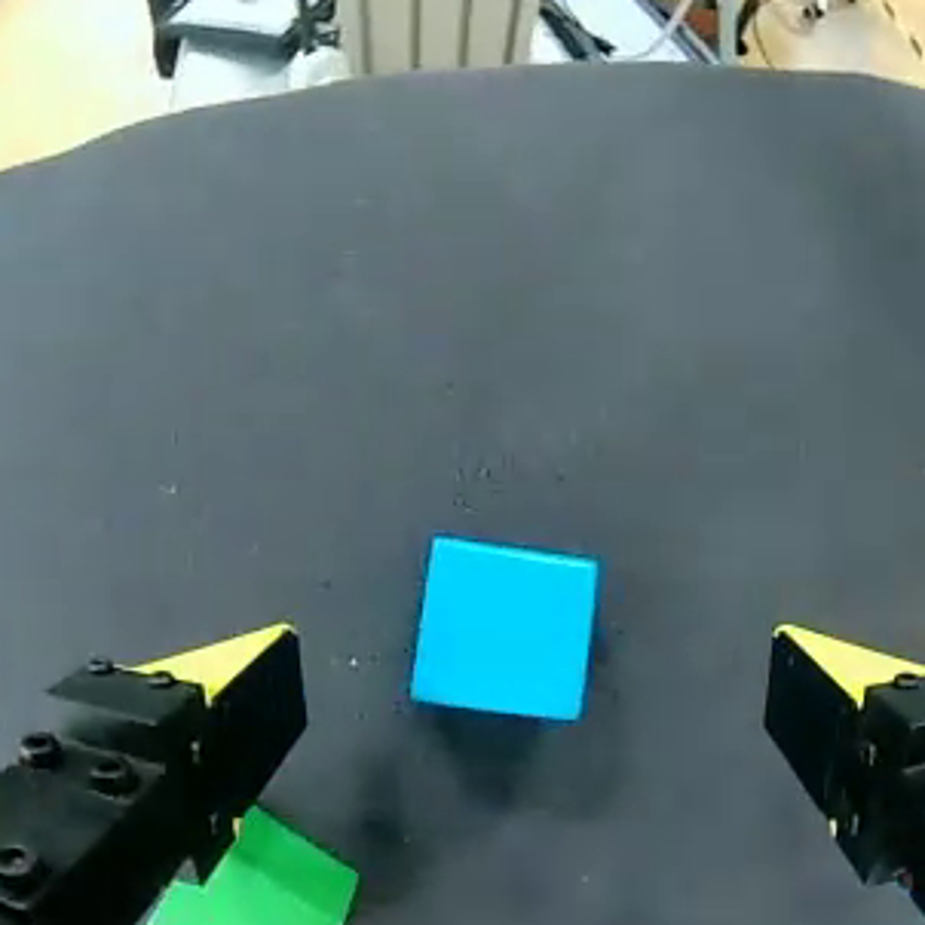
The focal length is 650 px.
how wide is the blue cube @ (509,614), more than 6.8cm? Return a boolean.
false
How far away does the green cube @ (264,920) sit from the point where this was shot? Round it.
8cm
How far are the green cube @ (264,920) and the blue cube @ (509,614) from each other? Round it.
8cm
